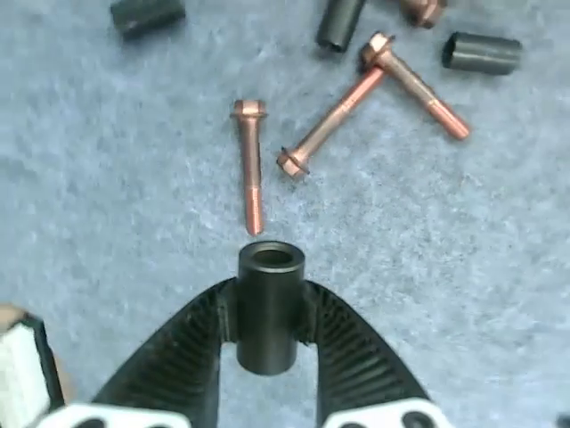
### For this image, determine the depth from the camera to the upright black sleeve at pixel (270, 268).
Approximately 0.104 m.

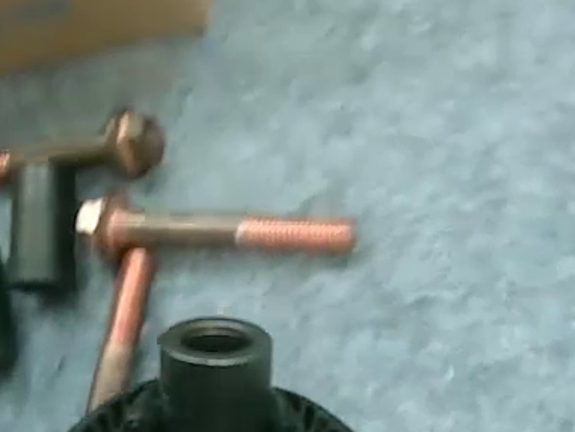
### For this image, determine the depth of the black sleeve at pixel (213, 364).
Approximately 0.100 m.

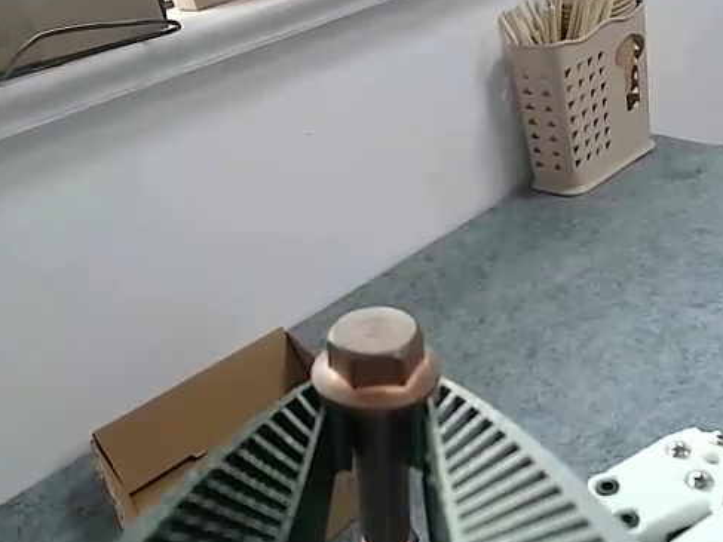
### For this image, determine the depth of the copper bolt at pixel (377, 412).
Approximately 0.115 m.

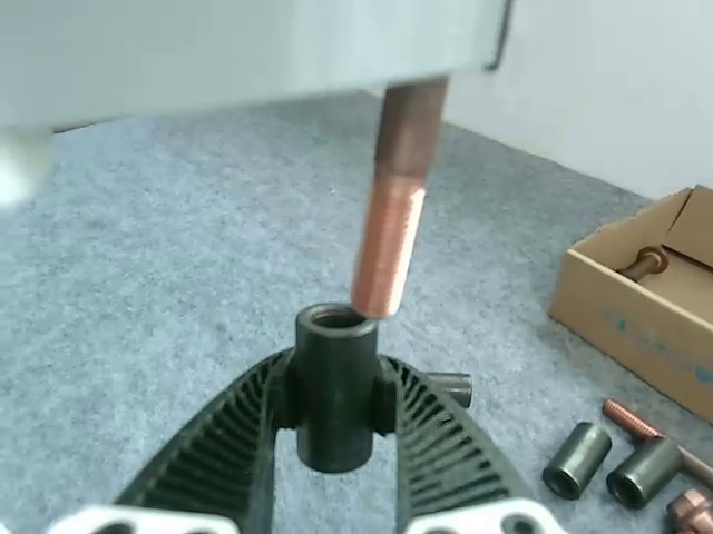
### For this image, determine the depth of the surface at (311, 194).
Approximately 0.455 m.

